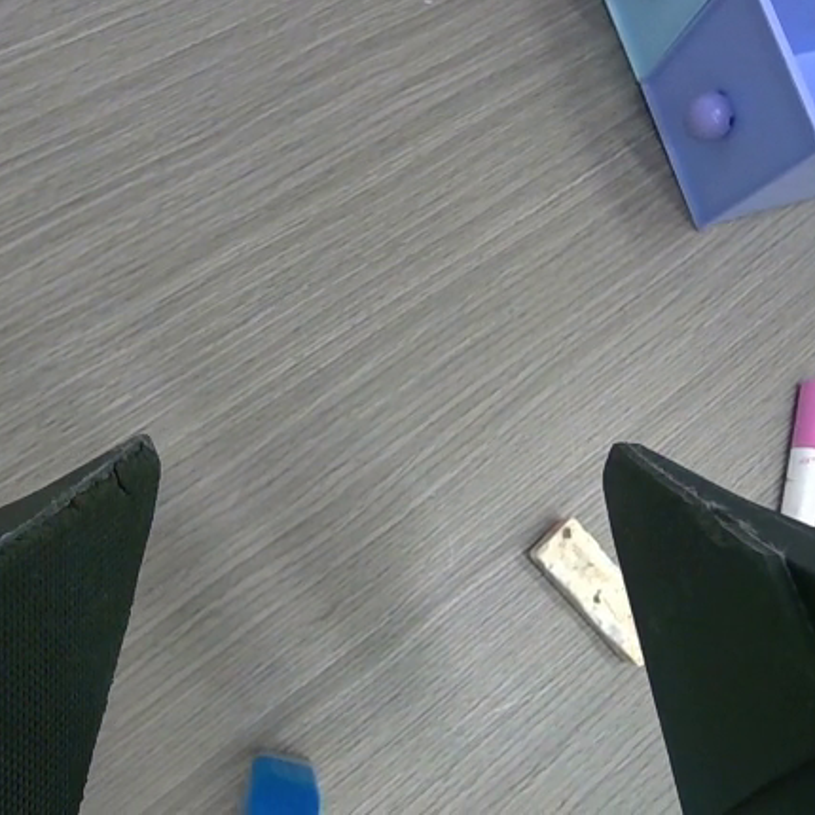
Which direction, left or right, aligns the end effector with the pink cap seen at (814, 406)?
right

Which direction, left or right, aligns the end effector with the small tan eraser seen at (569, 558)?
right

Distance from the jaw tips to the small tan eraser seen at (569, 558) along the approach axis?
3.4 cm

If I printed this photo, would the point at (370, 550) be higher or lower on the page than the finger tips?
lower

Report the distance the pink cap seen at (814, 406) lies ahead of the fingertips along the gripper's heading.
9.7 cm

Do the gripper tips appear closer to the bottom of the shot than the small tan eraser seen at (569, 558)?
no

